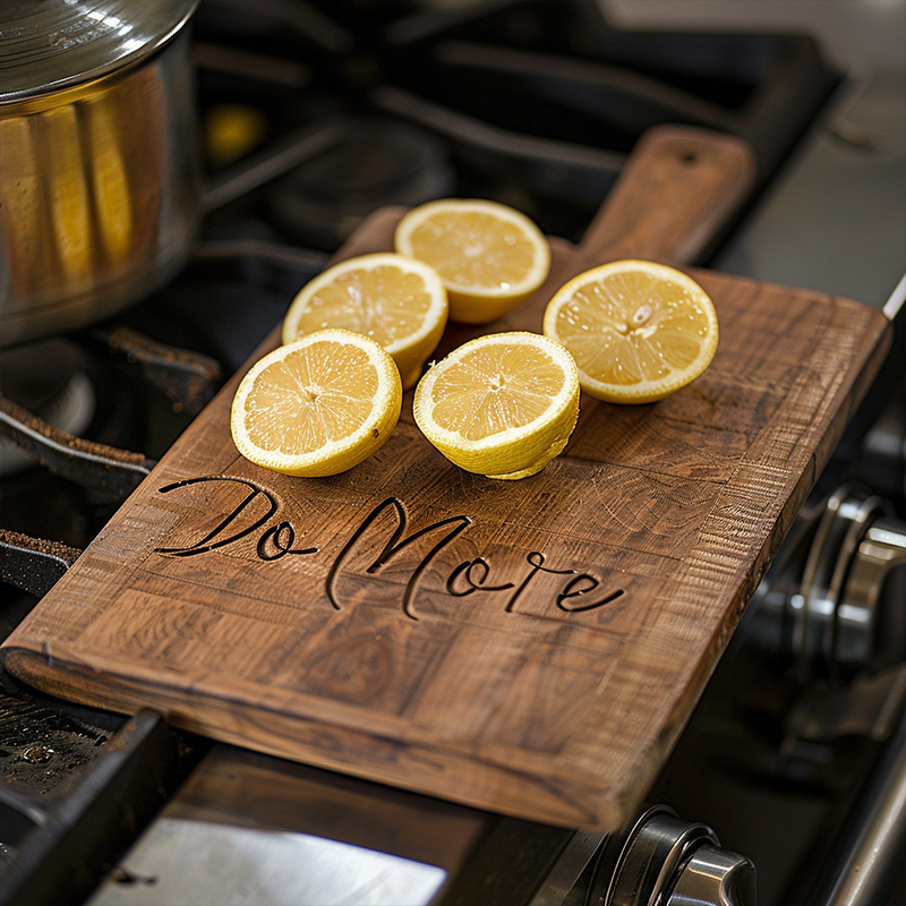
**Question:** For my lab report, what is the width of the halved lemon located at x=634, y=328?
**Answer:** Something like 6 centimetres.

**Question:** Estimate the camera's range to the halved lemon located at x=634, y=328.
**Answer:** That's 64 centimetres.

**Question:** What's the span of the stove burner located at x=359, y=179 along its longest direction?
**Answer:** 8 centimetres, roughly.

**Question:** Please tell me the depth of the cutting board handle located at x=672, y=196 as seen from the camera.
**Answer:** Close to 75 centimetres.

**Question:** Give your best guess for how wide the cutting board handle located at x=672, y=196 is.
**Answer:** roughly 5 centimetres

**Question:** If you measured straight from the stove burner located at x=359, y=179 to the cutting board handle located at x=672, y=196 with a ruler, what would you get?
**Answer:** Roughly 15 centimetres.

